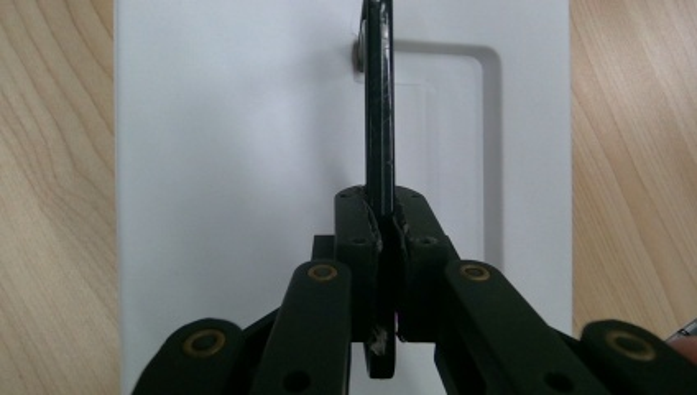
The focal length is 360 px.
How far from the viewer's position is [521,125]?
171 millimetres

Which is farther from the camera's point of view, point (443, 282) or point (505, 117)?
point (505, 117)

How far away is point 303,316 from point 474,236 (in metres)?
0.127

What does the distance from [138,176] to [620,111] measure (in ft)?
0.754

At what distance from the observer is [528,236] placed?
17.3cm

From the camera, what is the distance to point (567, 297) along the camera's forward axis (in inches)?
6.93

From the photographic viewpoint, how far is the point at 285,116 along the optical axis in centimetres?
15.1

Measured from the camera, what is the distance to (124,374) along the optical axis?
0.469 feet

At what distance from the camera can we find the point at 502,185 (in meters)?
0.170

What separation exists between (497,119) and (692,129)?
11.4 centimetres

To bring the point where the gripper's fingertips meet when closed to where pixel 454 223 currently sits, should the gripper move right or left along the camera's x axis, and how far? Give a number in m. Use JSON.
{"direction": "right", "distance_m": 0.041}

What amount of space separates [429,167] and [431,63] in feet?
0.154

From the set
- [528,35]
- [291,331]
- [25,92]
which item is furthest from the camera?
[528,35]

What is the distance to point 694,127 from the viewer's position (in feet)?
0.621

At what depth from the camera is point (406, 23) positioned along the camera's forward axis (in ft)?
0.509

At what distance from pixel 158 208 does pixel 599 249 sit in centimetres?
20.9

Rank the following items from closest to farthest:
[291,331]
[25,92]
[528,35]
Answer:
[291,331] < [25,92] < [528,35]

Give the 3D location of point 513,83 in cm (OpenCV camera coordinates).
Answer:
(7.9, -5.4, 16.9)

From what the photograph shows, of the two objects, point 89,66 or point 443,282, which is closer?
point 443,282

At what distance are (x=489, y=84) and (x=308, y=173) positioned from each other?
9.5 centimetres

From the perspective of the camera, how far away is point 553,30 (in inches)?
6.68

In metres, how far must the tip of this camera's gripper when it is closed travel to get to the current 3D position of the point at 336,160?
0.050

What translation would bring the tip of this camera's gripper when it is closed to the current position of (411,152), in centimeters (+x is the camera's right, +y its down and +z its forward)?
(2.0, -2.7, 5.0)

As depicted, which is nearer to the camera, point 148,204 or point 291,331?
point 291,331

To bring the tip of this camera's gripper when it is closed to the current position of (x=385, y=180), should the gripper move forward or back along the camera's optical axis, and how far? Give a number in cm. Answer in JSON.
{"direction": "back", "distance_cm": 1.9}

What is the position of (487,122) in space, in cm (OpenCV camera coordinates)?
(6.6, -3.5, 16.9)

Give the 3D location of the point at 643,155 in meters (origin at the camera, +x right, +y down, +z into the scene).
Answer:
(0.154, -0.022, 0.184)
